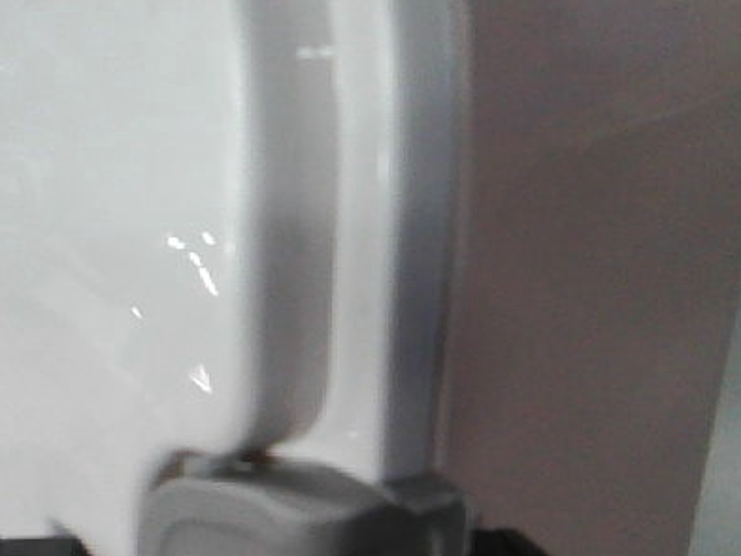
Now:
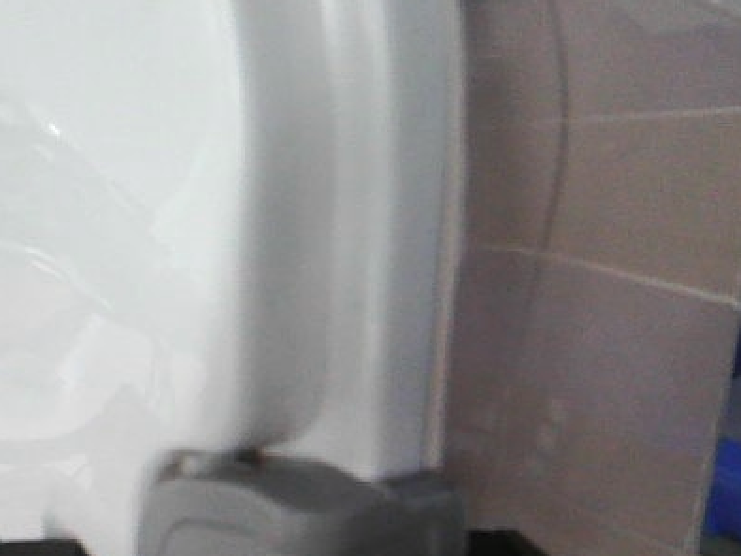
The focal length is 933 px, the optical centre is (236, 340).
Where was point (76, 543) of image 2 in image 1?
[76, 540]
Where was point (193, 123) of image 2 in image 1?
[198, 120]
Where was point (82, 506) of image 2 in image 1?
[82, 505]
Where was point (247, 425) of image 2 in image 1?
[248, 428]
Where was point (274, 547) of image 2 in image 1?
[275, 550]
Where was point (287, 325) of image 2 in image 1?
[294, 326]
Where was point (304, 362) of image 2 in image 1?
[310, 364]
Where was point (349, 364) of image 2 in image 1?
[356, 366]
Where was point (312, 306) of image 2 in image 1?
[319, 307]
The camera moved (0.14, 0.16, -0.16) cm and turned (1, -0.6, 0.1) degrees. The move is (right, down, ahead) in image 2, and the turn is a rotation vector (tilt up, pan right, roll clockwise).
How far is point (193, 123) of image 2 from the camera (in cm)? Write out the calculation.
In image 1: (198, 120)
Lens distortion: small
Without the rotation = (198, 120) rotated by (-1, 0.6, -0.1) degrees = (208, 137)
Shift in x = 208 - 193 = 15 px
Pixels from centre = 208 - 236 = -28 px
Depth = (focal length * move right - pixels from centre * move ahead) / shift = (933 * 0.14 - (-28) * (-0.16)) / 15 = (130.62 - 4.48) / 15 = 126.14 / 15 = 8.4 cm
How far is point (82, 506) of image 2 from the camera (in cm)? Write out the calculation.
In image 1: (82, 505)
Lens distortion: small
Without the rotation = (82, 505) rotated by (-1, 0.6, -0.1) degrees = (92, 522)
Shift in y = 522 - 506 = 16 px
Pixels from centre = 522 - 340 = 182 px
Depth = (focal length * move down - pixels from centre * move ahead) / shift = (933 * 0.16 - 182 * (-0.16)) / 16 = (149.28 - (-29.12)) / 16 = 178.4 / 16 = 11.2 cm
